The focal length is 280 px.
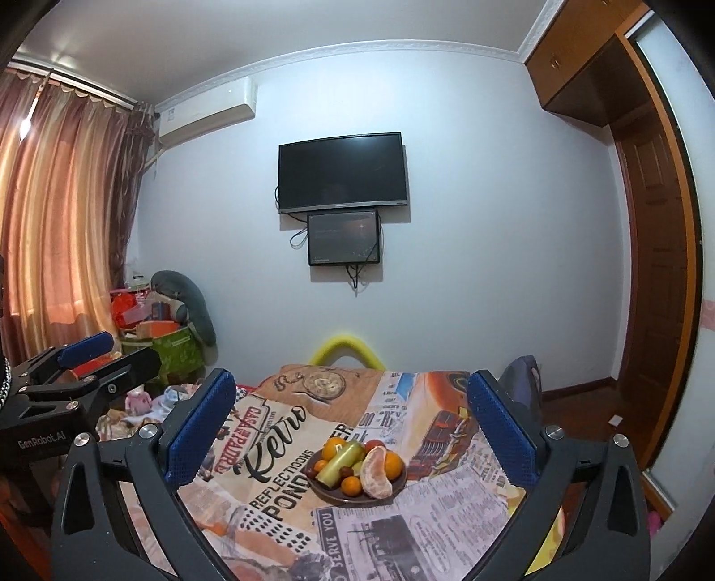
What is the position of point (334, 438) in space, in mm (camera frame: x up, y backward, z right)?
(-292, -489, -44)

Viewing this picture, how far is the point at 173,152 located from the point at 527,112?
2.585 metres

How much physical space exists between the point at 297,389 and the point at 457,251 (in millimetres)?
1145

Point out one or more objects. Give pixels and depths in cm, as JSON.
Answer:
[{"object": "dark bag", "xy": [521, 380], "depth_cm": 128.3}, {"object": "long green fruit", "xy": [340, 459], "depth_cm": 43.3}, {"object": "newspaper-print cloth", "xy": [268, 447], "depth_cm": 51.0}]

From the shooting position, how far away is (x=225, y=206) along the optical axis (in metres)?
1.596

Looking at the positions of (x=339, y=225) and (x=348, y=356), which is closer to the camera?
(x=339, y=225)

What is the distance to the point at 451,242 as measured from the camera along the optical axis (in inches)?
57.82

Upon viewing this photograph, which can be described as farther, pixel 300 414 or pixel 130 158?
pixel 130 158

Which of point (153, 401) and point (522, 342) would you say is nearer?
point (153, 401)

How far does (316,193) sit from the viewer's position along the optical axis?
4.766ft

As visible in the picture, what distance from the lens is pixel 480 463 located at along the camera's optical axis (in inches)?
17.12

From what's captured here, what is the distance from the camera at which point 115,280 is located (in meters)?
1.448

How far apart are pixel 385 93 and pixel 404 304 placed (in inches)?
51.73

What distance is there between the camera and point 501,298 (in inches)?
57.75

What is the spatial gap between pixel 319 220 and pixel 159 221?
131.6 cm

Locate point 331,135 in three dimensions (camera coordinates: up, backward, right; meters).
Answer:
(0.931, -1.479, -0.150)

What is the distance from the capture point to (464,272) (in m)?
1.477

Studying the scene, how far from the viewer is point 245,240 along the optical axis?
1.600 metres
